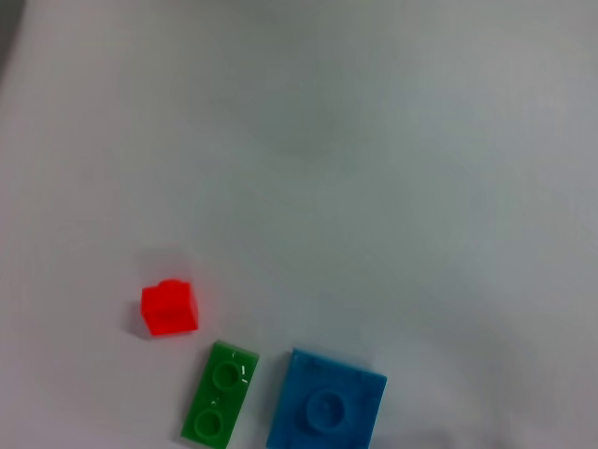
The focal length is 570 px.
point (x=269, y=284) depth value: 19.7 cm
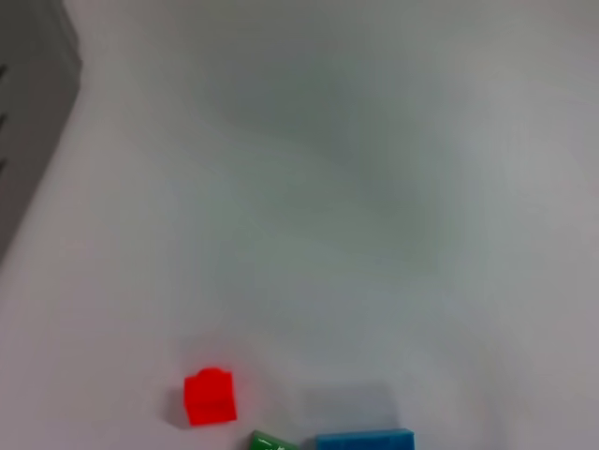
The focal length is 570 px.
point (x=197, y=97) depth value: 21.3 cm
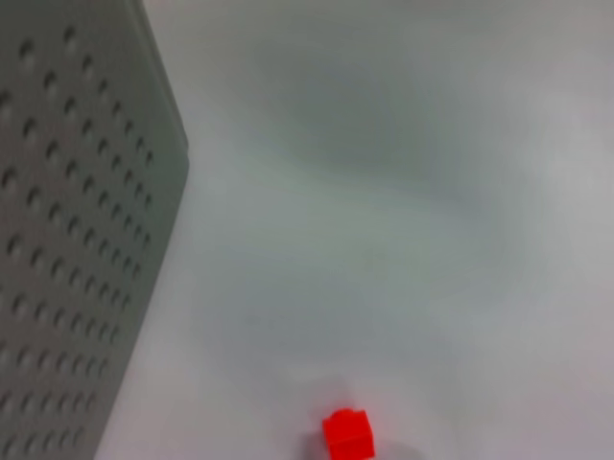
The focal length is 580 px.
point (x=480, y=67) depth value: 24.4 cm
